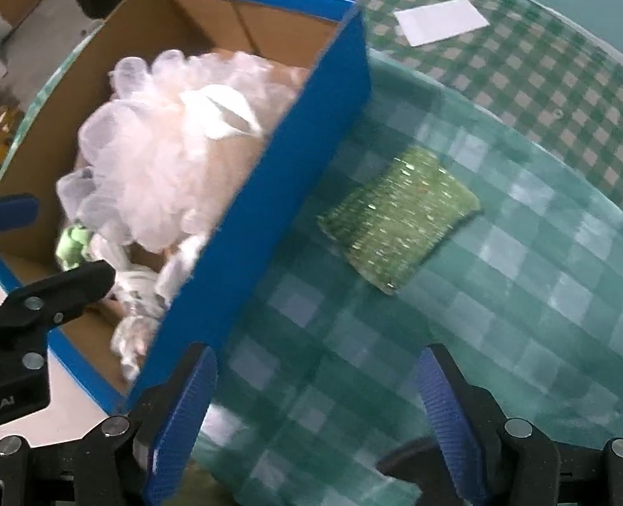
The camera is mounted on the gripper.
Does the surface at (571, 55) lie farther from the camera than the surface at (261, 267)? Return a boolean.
True
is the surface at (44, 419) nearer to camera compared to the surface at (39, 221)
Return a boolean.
False
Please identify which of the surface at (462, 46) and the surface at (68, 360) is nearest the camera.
The surface at (68, 360).
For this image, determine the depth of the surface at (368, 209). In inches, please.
11.3 inches.
